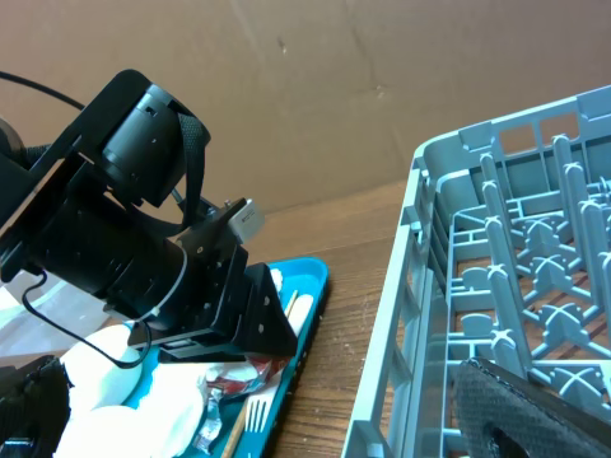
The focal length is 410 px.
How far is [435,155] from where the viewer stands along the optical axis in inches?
16.81

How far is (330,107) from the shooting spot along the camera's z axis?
0.599 metres

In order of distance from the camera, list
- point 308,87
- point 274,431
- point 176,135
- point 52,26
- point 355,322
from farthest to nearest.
point 52,26, point 308,87, point 355,322, point 274,431, point 176,135

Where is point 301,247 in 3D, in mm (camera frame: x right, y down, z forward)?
(-8, 26, 576)

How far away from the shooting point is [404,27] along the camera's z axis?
20.33 inches

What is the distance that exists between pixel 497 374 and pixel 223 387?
0.304 m

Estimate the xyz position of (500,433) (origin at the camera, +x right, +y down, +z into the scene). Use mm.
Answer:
(38, 40, 84)

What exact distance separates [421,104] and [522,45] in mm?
124

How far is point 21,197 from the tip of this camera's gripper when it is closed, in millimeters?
169

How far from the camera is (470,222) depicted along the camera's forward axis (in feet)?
1.419

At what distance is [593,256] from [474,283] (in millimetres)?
92

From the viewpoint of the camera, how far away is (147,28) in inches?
24.01

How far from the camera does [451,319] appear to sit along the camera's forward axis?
33.7 cm

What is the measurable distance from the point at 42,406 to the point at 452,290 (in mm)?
331

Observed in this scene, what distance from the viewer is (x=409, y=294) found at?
27.3 cm

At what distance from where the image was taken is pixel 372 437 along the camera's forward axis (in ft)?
0.614

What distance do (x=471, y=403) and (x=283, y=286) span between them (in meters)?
0.406

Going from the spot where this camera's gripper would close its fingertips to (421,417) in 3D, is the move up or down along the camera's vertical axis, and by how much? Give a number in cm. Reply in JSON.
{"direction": "down", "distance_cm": 7.1}

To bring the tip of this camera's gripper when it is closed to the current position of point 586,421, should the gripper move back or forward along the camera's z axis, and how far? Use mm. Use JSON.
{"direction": "back", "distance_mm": 26}

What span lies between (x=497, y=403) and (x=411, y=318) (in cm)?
20.1

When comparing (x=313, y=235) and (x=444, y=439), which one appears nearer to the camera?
(x=444, y=439)

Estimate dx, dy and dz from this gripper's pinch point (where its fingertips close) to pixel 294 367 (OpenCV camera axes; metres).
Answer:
(0.000, 0.083, 0.259)

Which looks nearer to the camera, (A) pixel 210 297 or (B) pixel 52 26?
(A) pixel 210 297

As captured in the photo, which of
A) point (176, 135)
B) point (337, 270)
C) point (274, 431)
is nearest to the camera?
point (176, 135)

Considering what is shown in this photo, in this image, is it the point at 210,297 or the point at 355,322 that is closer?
the point at 210,297

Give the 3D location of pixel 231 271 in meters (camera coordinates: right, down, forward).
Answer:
(-0.049, 0.028, 0.267)

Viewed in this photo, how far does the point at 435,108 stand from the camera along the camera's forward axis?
0.560 meters
